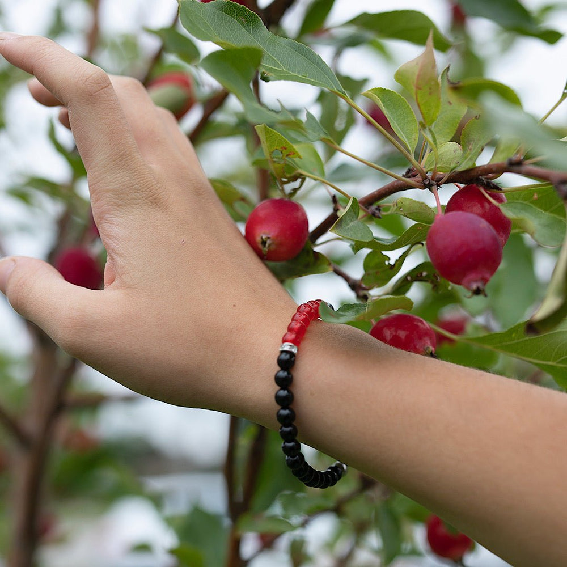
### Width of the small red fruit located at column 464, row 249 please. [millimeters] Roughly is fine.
The small red fruit located at column 464, row 249: about 30 millimetres.

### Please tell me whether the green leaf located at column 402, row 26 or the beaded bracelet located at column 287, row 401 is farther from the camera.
The green leaf is the farther one.

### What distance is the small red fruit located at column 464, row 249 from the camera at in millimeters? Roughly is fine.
336 millimetres or so.

